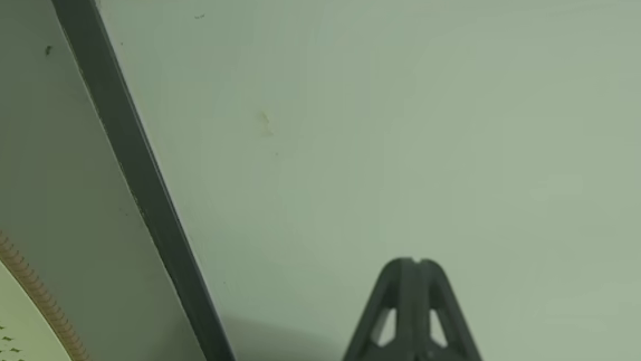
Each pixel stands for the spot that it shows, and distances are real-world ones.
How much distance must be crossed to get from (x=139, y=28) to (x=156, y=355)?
45.2cm

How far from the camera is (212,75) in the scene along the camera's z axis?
2.197 feet

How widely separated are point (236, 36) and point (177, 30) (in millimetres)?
68

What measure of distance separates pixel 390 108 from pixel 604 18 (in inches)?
9.61

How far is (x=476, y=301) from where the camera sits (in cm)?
69.7

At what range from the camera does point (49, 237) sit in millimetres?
668

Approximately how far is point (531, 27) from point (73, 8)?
50.7 cm

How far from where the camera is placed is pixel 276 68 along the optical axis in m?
0.648

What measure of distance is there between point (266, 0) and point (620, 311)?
57.3 cm

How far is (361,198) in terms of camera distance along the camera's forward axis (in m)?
0.687

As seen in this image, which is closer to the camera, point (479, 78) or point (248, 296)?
point (479, 78)

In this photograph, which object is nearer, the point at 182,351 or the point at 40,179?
the point at 40,179

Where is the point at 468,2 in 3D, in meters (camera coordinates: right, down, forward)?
(0.155, -0.184, 0.572)

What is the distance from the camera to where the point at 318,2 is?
0.609 m

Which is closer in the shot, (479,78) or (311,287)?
(479,78)

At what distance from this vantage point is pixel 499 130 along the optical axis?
61.3 centimetres

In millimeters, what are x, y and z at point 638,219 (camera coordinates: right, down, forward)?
(378, 43, 596)

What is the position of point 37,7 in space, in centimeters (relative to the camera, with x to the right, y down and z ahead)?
(-32.2, -19.6, 70.2)

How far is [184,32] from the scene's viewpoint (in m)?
0.658

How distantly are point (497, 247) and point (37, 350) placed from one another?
503mm

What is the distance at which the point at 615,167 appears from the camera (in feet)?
1.912
